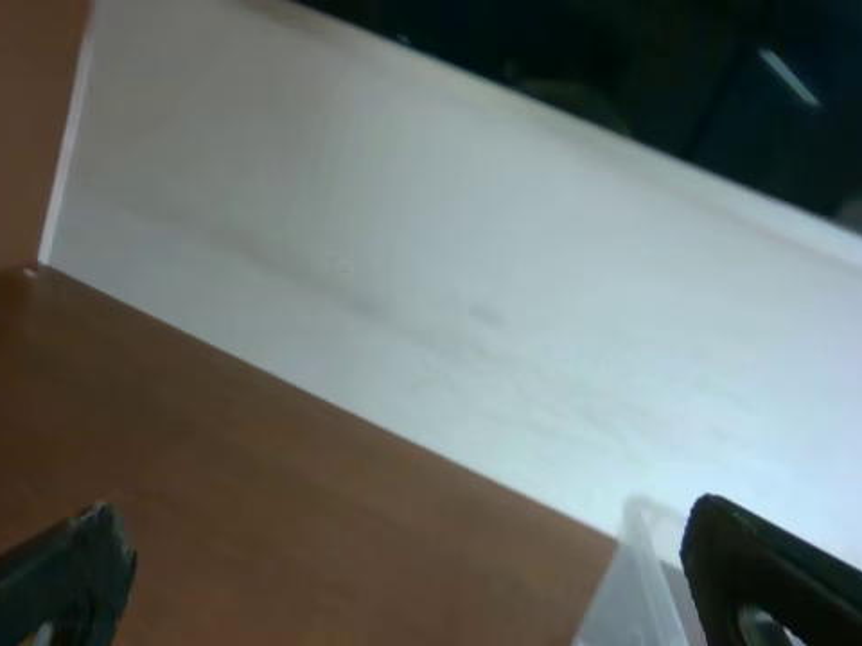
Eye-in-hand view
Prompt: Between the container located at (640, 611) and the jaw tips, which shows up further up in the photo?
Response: the jaw tips

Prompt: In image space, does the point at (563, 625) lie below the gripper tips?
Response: yes

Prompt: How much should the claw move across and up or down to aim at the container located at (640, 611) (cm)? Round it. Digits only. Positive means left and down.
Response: -14, 24

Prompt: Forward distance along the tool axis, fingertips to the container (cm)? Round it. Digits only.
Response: 17

